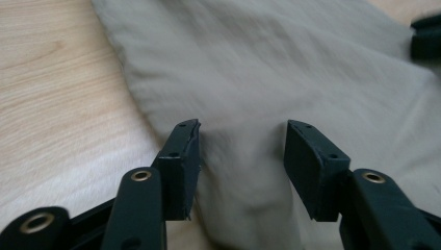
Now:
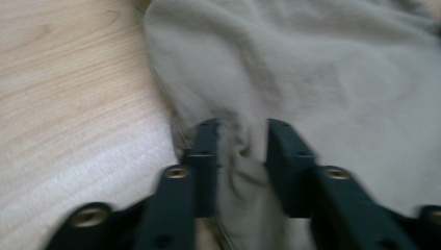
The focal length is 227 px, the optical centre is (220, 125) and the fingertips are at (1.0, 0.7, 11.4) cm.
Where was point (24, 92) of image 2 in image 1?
[35, 99]
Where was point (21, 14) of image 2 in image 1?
[37, 31]
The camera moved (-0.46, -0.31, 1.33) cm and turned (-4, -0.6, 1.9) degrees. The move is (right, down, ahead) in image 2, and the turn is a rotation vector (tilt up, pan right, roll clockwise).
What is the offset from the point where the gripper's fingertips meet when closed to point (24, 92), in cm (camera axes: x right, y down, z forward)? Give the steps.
In image 1: (35, 99)
Lens distortion: small
With the camera's turn undone = (35, 99) rotated by (4, 0.6, -1.9) degrees = (36, 89)
Disparity in x = 36 - 24 = 12 px
Pixels from centre = 36 - 220 = -184 px
Depth = (focal length * move right - pixels from centre * move ahead) / disparity = (227 * (-0.46) - (-184) * 1.33) / 12 = (-104.42 - (-244.72)) / 12 = 140.3 / 12 = 11.7 cm
Right of the camera = (x - centre x) * depth / focal length = (24 - 220) * 11.7 / 227 = -10.1 cm
Down from the camera = (y - centre y) * depth / focal length = (92 - 125) * 11.7 / 227 = -1.7 cm
Offset = (right, down, depth) - fingertips = (-10.1, -1.7, 11.7) - (1.0, 0.7, 11.4) = (-11.1, -2.4, 0.3) cm
Between the fingers? no
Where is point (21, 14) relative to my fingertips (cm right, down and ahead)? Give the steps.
In image 1: (37, 31)
Lens distortion: small
With the camera's turn undone = (37, 31) rotated by (4, 0.6, -1.9) degrees = (32, 19)
Disparity in x = 32 - 21 = 11 px
Pixels from centre = 32 - 220 = -188 px
Depth = (focal length * move right - pixels from centre * move ahead) / disparity = (227 * (-0.46) - (-188) * 1.33) / 11 = (-104.42 - (-250.04)) / 11 = 145.62 / 11 = 13.2 cm
Right of the camera ≈ -11.7 cm
Down from the camera ≈ -6.6 cm
Offset = (right, down, depth) - fingertips = (-11.7, -6.6, 13.2) - (1.0, 0.7, 11.4) = (-12.7, -7.3, 1.8) cm
Between the fingers? no
